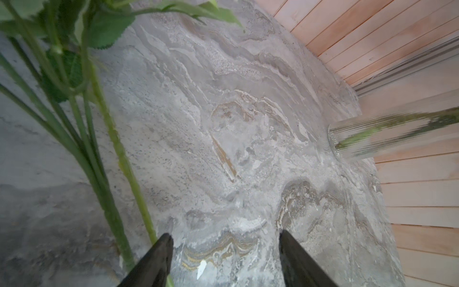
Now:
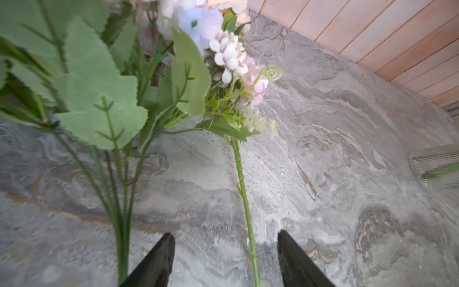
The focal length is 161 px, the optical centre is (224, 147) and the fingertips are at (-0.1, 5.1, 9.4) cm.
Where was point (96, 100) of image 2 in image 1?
out of view
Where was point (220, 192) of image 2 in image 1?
[64, 189]
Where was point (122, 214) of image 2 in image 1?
out of view
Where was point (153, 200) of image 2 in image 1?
out of view
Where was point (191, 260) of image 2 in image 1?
out of view
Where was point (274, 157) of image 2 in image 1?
[178, 129]
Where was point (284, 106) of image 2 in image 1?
[198, 62]
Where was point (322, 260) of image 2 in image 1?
[239, 252]
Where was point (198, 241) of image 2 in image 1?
out of view
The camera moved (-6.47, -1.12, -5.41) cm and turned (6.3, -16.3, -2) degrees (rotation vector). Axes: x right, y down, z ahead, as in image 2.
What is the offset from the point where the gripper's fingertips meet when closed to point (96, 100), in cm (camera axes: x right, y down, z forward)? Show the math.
Same point in image 1: out of view, so can't triangulate
Estimated depth: about 8.0 cm
Right of the camera = (x - centre x) * depth / focal length = (96 - 224) * 8.0 / 161 = -6.4 cm
Down from the camera = (y - centre y) * depth / focal length = (100 - 147) * 8.0 / 161 = -2.3 cm
From the fingertips = (right, down, depth) - fingertips = (-6.4, -2.3, 8.0) - (-0.1, 5.1, 9.4) = (-6.3, -7.4, -1.4) cm
Between the fingers? no
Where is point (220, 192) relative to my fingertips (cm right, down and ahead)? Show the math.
Same point in image 1: (64, 189)
Lens distortion: small
With the camera's turn undone = (64, 189) rotated by (-6.3, 16.3, 2) degrees = (132, 194)
Disparity in x = 132 - 220 = -88 px
Pixels from centre = 132 - 224 = -92 px
Depth = (focal length * move right - pixels from centre * move ahead) / disparity = (161 * (-6.47) - (-92) * (-5.41)) / (-88) = (-1041.67 - 497.72) / (-88) = -1539.39 / (-88) = 17.5 cm
Right of the camera: about -0.5 cm
Down from the camera: about 4.5 cm
From the fingertips = (right, down, depth) - fingertips = (-0.5, 4.5, 17.5) - (-0.1, 5.1, 9.4) = (-0.4, -0.6, 8.1) cm
Between the fingers? no
